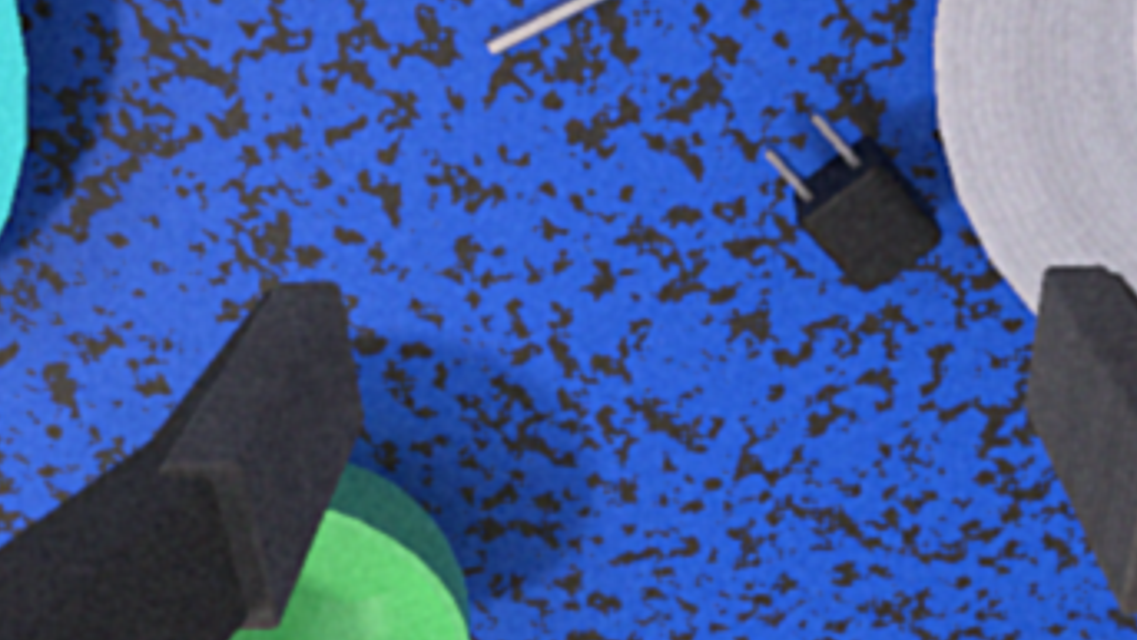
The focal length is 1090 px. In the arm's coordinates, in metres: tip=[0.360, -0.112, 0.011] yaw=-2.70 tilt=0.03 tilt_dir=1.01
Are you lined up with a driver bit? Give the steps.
Driver bit: at (578, 1)
Spot straight below the gripper: (697, 67)
Offset right in the image ≈ -0.024 m
Offset up in the image ≈ 0.017 m
Image right, in the arm's axes = (cos(yaw), sin(yaw)) = (cos(-2.70), sin(-2.70)) = (-0.904, -0.427)
Image up, in the arm's axes = (-sin(yaw), cos(yaw)) = (0.427, -0.904)
Move = offset right · image right + offset up · image up = -0.024 · (-0.904, -0.427) + 0.017 · (0.427, -0.904) = (0.029, -0.005) m
New position = tip + move = (0.360, -0.112) + (0.029, -0.005) = (0.389, -0.117) m
Length of the move = √(0.029² + (-0.005)²) = 0.029 m
Lined up (within 0.02 m)? 0.029 ≥ 0.02, so no
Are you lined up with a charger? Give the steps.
Charger: at (860, 210)
Spot straight below the gripper: (697, 67)
Offset right in the image ≈ 0.035 m
Offset up in the image ≈ -0.025 m
Image right, in the arm's axes = (cos(yaw), sin(yaw)) = (cos(-2.70), sin(-2.70)) = (-0.904, -0.427)
Image up, in the arm's axes = (-sin(yaw), cos(yaw)) = (0.427, -0.904)
Move = offset right · image right + offset up · image up = 0.035 · (-0.904, -0.427) + (-0.025) · (0.427, -0.904) = (-0.042, 0.008) m
New position = tip + move = (0.360, -0.112) + (-0.042, 0.008) = (0.318, -0.104) m
Length of the move = √((-0.042)² + 0.008²) = 0.043 m
Lined up (within 0.02 m)? 0.043 ≥ 0.02, so no
